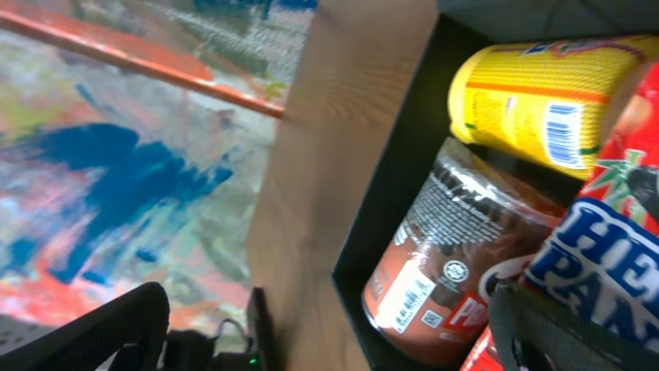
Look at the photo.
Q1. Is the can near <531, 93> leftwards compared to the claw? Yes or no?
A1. no

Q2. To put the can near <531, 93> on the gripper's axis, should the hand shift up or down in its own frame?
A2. Shift up.

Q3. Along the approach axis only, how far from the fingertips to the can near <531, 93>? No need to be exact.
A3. The can near <531, 93> is 7 cm ahead.

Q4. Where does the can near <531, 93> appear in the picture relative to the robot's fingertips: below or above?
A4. The can near <531, 93> appears above the robot's fingertips in the picture.

